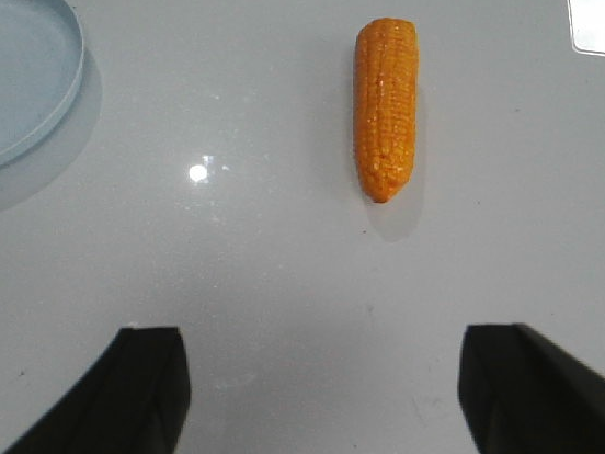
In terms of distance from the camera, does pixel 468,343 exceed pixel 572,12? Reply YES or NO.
NO

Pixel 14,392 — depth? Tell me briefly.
Somewhere near 30.1 cm.

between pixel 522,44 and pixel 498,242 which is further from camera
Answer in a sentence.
Pixel 522,44 sits farther back.

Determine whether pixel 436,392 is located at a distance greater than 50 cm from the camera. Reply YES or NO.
NO

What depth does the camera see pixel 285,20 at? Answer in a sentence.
It's roughly 42.3 cm from the lens.

